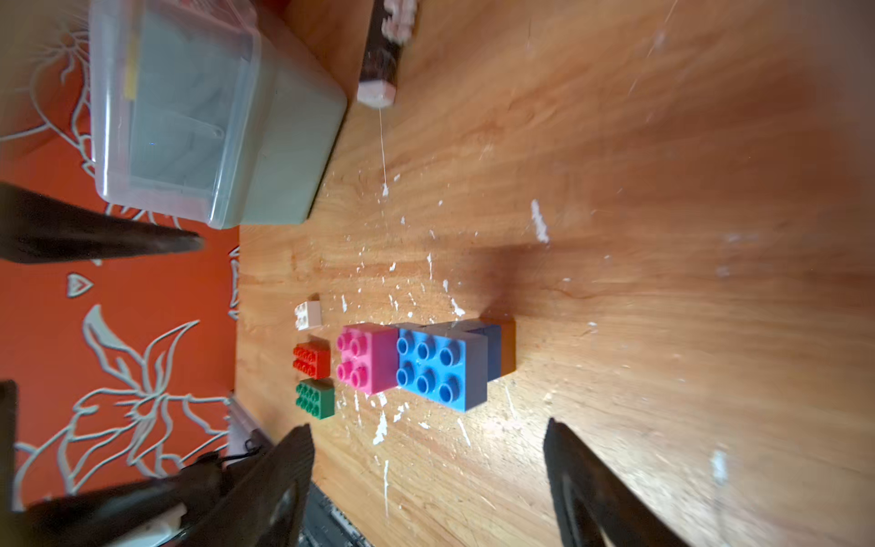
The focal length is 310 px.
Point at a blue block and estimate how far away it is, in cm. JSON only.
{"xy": [442, 356], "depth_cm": 15.1}
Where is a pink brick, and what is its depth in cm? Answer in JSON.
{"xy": [366, 340], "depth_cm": 16.9}
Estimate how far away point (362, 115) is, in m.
0.36
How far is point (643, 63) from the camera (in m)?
0.17
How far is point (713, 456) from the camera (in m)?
0.14
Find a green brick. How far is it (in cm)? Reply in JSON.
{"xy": [314, 392], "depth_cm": 38.3}
